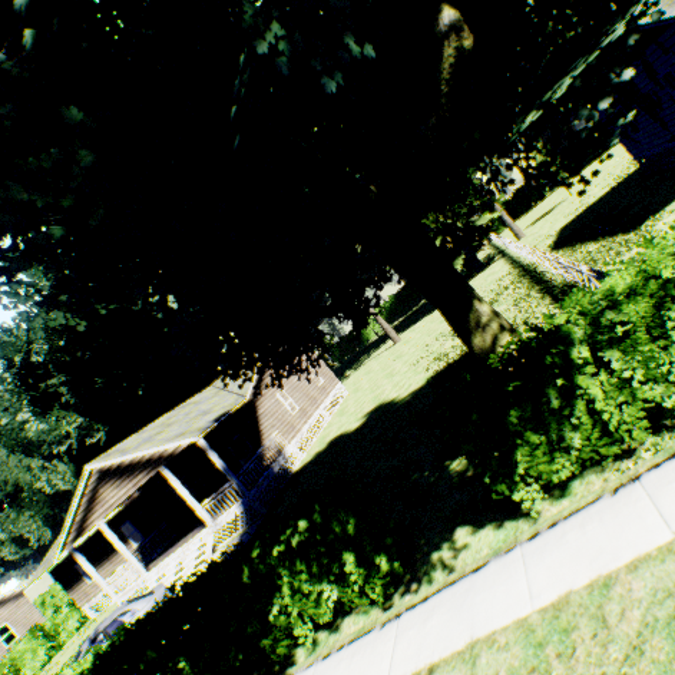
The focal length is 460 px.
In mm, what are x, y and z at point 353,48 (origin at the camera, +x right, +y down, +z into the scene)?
(115, -1949, 2993)

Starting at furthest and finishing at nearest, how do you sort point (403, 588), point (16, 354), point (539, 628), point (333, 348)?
point (333, 348) > point (16, 354) > point (403, 588) > point (539, 628)

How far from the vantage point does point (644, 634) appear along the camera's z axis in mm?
4080

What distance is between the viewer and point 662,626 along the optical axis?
400 cm

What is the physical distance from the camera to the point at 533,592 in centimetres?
545

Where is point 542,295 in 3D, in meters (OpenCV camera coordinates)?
(7.78, -1.60, 16.75)

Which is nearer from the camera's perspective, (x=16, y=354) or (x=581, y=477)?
(x=581, y=477)

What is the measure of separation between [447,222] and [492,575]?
3383cm

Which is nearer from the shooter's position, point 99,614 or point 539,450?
point 539,450

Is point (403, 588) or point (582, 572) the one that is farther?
point (403, 588)

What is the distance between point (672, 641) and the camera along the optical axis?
3852 mm

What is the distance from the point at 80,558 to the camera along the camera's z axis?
24.2 m

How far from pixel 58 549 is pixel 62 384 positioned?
24.8 m

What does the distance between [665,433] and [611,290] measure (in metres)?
2.12

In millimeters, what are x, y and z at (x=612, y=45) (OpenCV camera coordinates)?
(4572, -4851, 7094)

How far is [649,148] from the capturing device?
19175mm

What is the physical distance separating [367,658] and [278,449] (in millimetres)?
19065

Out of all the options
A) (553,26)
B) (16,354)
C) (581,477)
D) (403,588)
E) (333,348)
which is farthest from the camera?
(333,348)

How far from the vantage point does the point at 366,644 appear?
714 centimetres

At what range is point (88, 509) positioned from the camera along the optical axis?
2321cm

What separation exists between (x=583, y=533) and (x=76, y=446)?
152 feet

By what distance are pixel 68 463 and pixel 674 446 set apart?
51.1 m

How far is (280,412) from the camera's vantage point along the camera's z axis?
26358 millimetres
